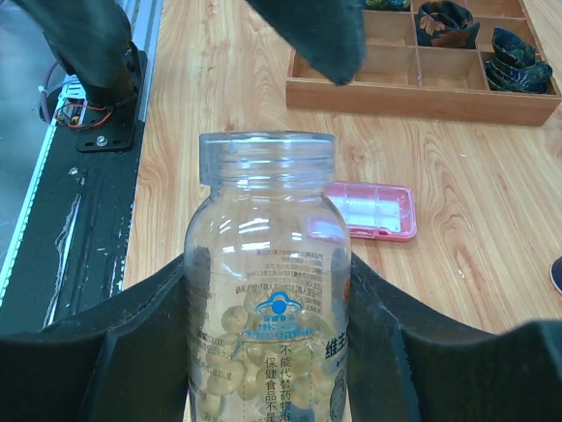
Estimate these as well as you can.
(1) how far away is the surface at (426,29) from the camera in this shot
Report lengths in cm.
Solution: 51.0 centimetres.
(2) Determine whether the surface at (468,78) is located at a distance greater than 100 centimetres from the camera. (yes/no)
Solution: No.
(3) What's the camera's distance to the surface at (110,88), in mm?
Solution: 485 millimetres.
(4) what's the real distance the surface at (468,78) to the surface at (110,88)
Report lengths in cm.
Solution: 49.1 centimetres.
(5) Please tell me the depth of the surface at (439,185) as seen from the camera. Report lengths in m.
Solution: 0.447 metres.
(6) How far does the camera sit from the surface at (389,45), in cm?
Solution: 51.9 centimetres.
